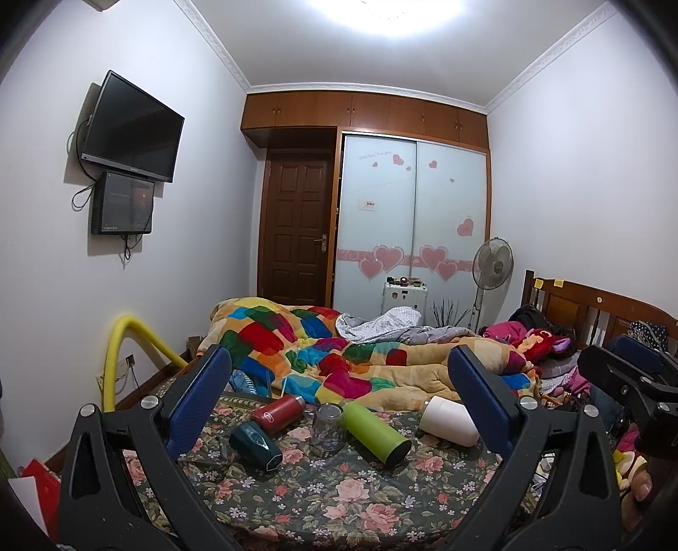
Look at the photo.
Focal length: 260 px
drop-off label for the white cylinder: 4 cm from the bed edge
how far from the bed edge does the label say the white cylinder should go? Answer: 4 cm
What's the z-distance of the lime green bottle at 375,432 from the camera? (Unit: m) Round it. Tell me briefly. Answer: Maybe 0.43 meters.
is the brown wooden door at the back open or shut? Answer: the brown wooden door is shut.
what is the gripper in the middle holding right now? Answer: it isn't holding anything, its jaws are wide apart.
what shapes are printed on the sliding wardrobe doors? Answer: pink hearts
